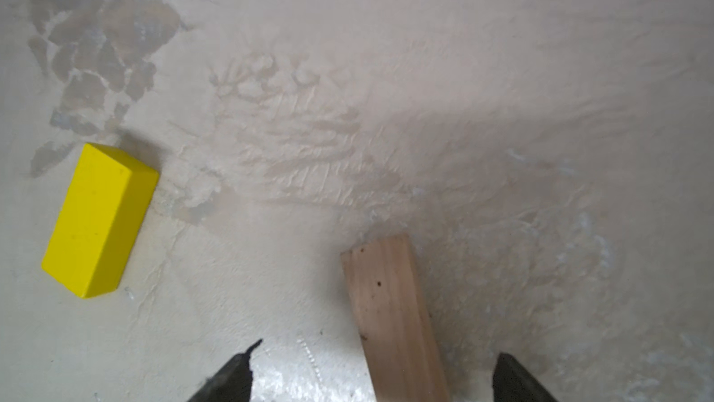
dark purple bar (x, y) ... not found
claw tip to the tan bar distance ... 0.6 inches
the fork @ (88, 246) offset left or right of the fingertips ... can't see any fork
